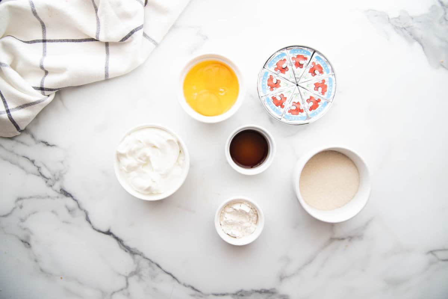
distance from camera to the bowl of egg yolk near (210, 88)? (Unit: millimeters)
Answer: approximately 459 mm
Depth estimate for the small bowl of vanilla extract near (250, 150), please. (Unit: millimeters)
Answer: approximately 470 mm
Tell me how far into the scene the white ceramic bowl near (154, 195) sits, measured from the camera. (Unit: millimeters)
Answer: approximately 445 mm
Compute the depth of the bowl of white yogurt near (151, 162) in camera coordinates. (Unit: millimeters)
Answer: approximately 440 mm
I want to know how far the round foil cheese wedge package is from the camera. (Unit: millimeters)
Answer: approximately 466 mm
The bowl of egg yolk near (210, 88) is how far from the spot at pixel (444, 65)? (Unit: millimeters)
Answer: approximately 353 mm
